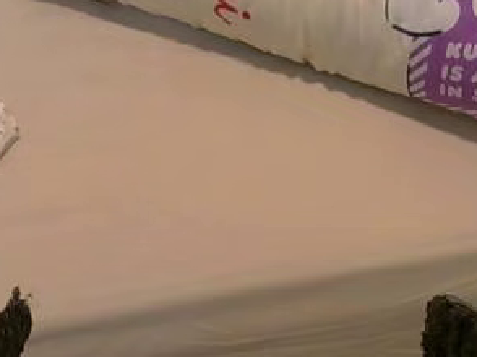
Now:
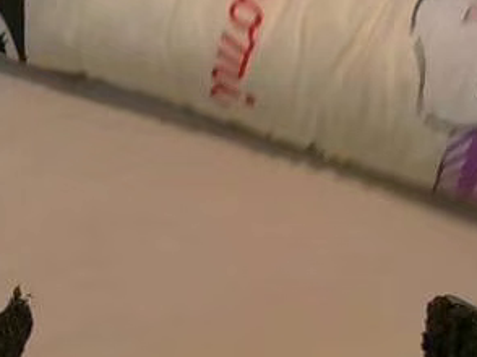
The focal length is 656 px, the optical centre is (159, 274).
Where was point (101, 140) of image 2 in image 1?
[125, 55]
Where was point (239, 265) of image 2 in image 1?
[225, 157]
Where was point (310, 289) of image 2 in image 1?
[284, 178]
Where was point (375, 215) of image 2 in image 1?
[353, 119]
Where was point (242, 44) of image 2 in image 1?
out of view
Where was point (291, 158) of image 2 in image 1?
[288, 72]
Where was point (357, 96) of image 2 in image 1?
[334, 9]
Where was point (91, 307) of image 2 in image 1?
[98, 185]
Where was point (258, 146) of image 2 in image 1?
[259, 61]
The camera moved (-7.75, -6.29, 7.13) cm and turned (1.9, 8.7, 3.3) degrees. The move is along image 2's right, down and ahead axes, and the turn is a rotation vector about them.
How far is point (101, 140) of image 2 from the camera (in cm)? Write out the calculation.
In image 1: (125, 55)
Lens distortion: small
Without the rotation = (125, 55) rotated by (-1.9, -8.7, -3.3) degrees = (12, 80)
Parallax in x = 12 - 101 = -89 px
Pixels from centre = 12 - 159 = -147 px
Depth = (focal length * move right - pixels from centre * move ahead) / parallax = (656 * (-7.75) - (-147) * 7.13) / (-89) = (-5084 - (-1048.11)) / (-89) = -4035.89 / (-89) = 45.3 cm
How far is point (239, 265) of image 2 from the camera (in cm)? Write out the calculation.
In image 1: (225, 157)
Lens distortion: small
Without the rotation = (225, 157) rotated by (-1.9, -8.7, -3.3) degrees = (119, 179)
Parallax in x = 119 - 239 = -120 px
Pixels from centre = 119 - 159 = -40 px
Depth = (focal length * move right - pixels from centre * move ahead) / parallax = (656 * (-7.75) - (-40) * 7.13) / (-120) = (-5084 - (-285.2)) / (-120) = -4798.8 / (-120) = 40.0 cm
